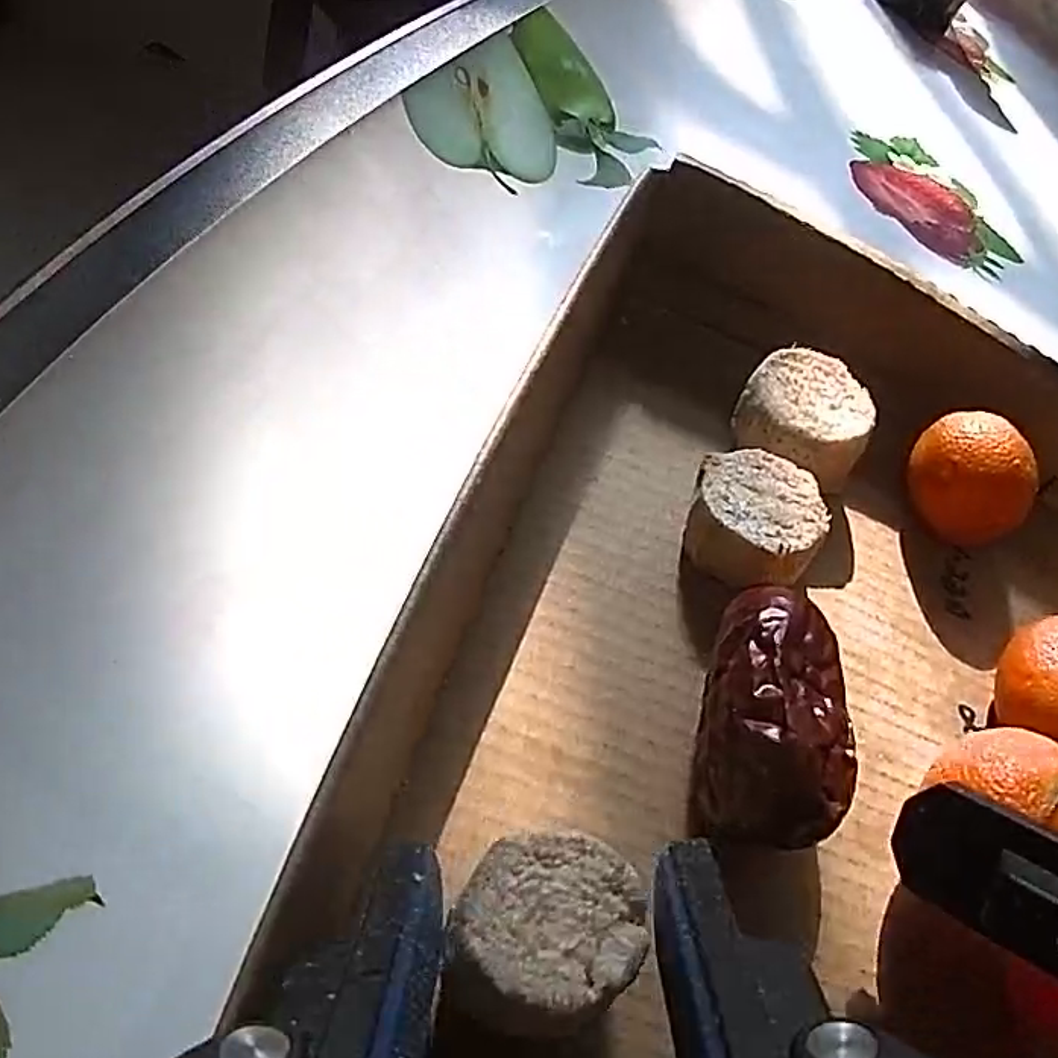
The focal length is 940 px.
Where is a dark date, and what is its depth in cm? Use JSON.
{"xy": [777, 750], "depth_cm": 13.8}
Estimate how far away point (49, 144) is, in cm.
123.3
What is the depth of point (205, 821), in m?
0.14
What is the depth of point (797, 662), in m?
0.15
